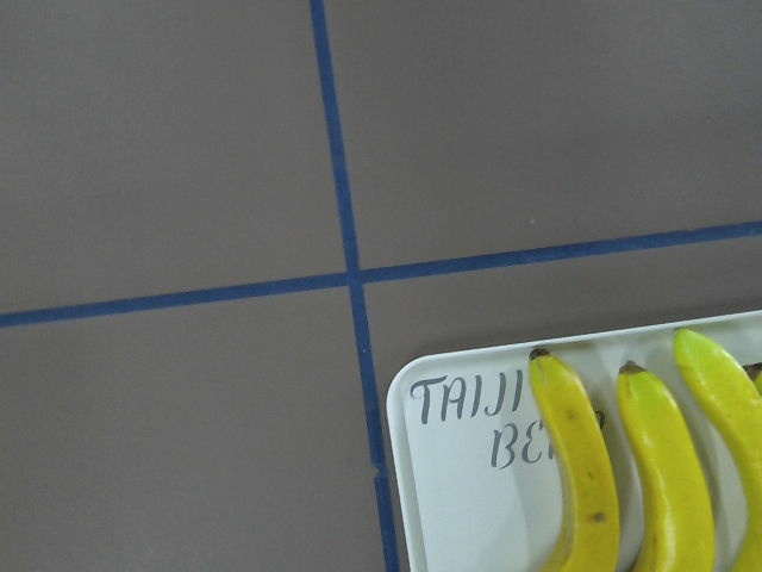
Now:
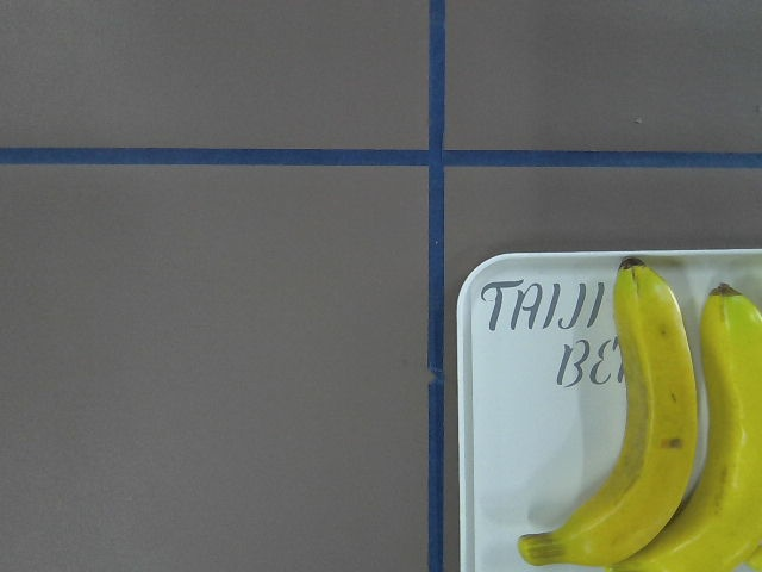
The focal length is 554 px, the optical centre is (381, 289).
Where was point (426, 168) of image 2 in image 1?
[347, 288]
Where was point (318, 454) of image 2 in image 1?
[282, 554]
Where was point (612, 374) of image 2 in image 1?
[543, 452]
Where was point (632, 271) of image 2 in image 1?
[537, 361]
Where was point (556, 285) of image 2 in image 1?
[478, 377]
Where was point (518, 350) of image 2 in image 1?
[451, 440]
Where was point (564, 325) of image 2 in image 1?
[491, 412]
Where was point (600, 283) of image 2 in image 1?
[518, 370]
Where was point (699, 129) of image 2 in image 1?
[590, 220]
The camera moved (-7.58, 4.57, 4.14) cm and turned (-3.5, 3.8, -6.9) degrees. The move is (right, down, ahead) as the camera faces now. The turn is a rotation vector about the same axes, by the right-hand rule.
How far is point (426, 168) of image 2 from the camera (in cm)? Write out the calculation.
In image 1: (347, 288)
Lens distortion: small
With the camera's turn undone = (347, 288) rotated by (3.5, -3.8, 6.9) degrees = (312, 248)
Shift in x = 312 - 426 = -114 px
Pixels from centre = 312 - 381 = -69 px
Depth = (focal length * move right - pixels from centre * move ahead) / shift = (554 * (-7.58) - (-69) * 4.14) / (-114) = (-4199.32 - (-285.66)) / (-114) = -3913.66 / (-114) = 34.3 cm
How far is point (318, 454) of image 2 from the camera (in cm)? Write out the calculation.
In image 1: (282, 554)
Lens distortion: small
With the camera's turn undone = (282, 554) rotated by (3.5, -3.8, 6.9) degrees = (218, 502)
Shift in x = 218 - 318 = -100 px
Pixels from centre = 218 - 381 = -163 px
Depth = (focal length * move right - pixels from centre * move ahead) / shift = (554 * (-7.58) - (-163) * 4.14) / (-100) = (-4199.32 - (-674.82)) / (-100) = -3524.5 / (-100) = 35.2 cm
